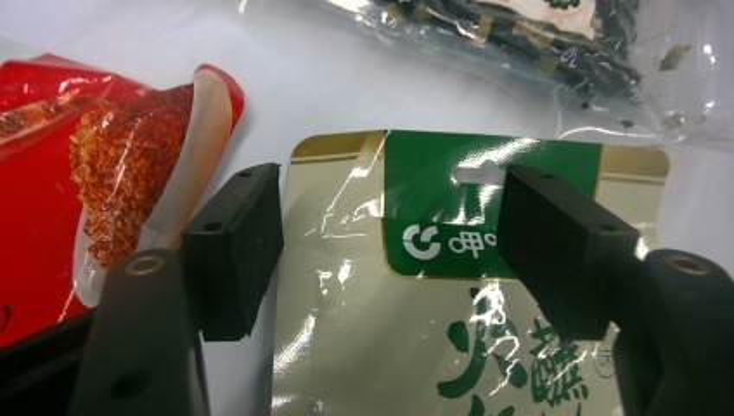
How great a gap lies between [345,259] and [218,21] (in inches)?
3.88

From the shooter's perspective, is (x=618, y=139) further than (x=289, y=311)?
Yes

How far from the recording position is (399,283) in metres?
0.104

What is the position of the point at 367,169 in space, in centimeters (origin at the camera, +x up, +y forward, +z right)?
(1.2, 11.7, 0.0)

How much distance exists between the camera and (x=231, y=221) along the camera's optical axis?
2.81 inches

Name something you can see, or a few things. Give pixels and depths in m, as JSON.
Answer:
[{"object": "beige-and-green sachet", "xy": [416, 295], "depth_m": 0.103}]

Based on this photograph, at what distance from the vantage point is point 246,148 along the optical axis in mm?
120

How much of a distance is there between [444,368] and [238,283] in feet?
0.191

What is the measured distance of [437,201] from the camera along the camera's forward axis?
0.372 ft

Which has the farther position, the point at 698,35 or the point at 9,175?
the point at 698,35

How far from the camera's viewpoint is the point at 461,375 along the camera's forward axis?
0.097 metres

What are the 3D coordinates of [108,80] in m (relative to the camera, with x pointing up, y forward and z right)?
(0.036, 0.104, -0.072)

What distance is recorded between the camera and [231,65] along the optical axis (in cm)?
13.0

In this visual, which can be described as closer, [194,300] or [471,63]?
[194,300]

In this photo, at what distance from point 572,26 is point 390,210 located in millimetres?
104

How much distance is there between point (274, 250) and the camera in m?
0.093

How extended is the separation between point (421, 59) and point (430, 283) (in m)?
0.090

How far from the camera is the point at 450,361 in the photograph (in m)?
0.098
